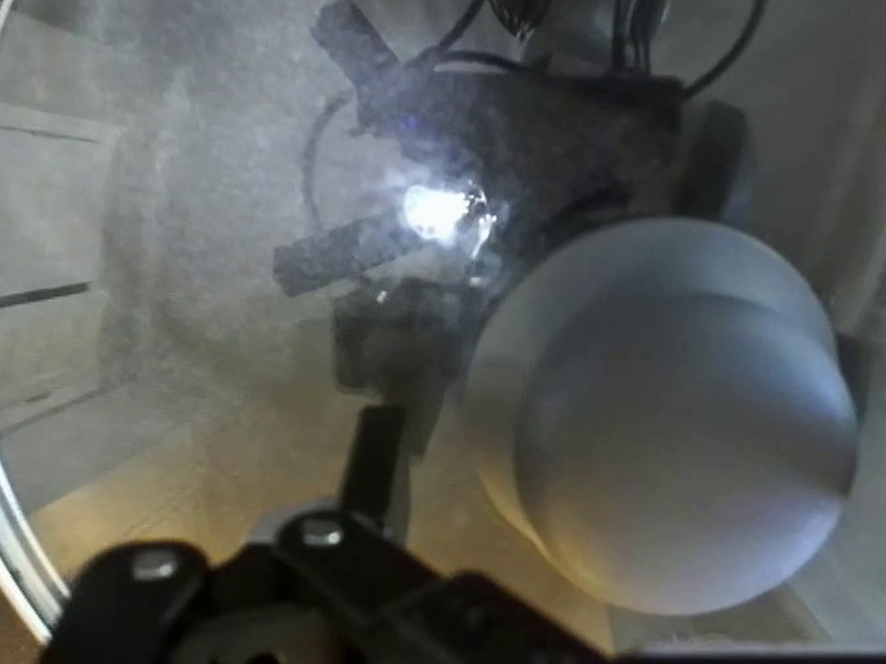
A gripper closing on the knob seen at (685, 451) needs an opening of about 48 millimetres.
